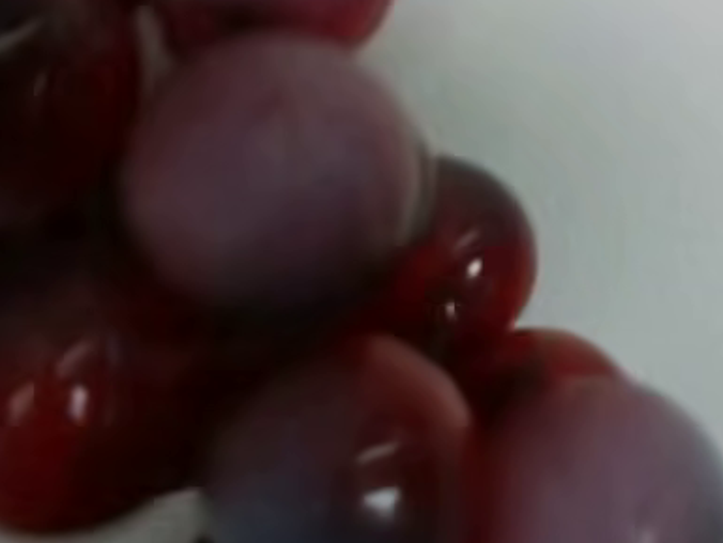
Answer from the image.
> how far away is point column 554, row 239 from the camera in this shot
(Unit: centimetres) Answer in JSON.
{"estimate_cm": 10.9}
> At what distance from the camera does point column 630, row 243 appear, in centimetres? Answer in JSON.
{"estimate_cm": 10.9}
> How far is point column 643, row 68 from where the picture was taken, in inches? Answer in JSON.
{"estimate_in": 4.1}
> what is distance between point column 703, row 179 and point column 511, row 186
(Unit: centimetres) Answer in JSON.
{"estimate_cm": 1.8}
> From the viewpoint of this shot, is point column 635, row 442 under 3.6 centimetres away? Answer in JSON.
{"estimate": false}
